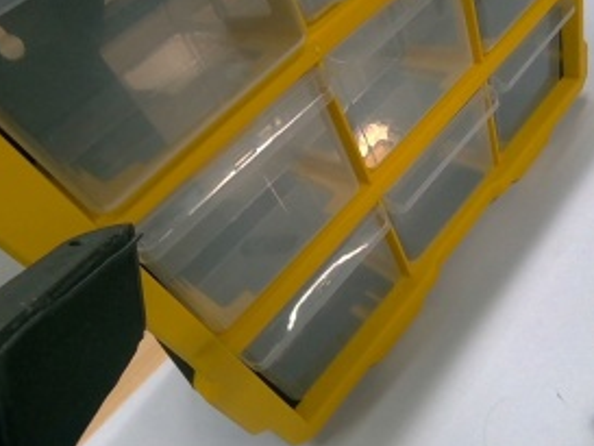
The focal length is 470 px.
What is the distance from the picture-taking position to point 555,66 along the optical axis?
0.39 metres

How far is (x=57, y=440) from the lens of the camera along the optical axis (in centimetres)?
6.7

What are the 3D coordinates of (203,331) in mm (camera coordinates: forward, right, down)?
(221, -43, 50)

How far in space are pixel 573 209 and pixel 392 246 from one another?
0.490 feet

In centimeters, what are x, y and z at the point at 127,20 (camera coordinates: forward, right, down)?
(15.9, -5.7, -6.8)

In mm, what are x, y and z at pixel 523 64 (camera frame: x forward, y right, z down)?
(325, 161, -114)

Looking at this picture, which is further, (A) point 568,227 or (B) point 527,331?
(A) point 568,227

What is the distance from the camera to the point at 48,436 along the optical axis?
6.6 cm

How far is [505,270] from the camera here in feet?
1.09

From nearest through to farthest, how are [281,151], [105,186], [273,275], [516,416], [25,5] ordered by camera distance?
[25,5] → [105,186] → [281,151] → [273,275] → [516,416]

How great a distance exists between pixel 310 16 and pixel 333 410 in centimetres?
23.5

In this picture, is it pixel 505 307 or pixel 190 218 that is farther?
pixel 505 307

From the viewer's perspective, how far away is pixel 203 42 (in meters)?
0.18

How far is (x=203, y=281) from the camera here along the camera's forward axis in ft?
0.72

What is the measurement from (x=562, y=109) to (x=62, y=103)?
0.39 meters

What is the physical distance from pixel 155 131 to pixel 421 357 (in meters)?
0.23

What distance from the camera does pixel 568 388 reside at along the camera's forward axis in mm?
269

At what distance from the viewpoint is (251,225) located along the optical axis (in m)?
0.23

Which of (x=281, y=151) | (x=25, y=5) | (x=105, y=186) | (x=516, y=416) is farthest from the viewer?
(x=516, y=416)

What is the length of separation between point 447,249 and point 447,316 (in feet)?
0.16

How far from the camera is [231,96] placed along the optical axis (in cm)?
19.3

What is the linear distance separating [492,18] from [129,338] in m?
0.31

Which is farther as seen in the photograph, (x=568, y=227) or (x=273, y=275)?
(x=568, y=227)
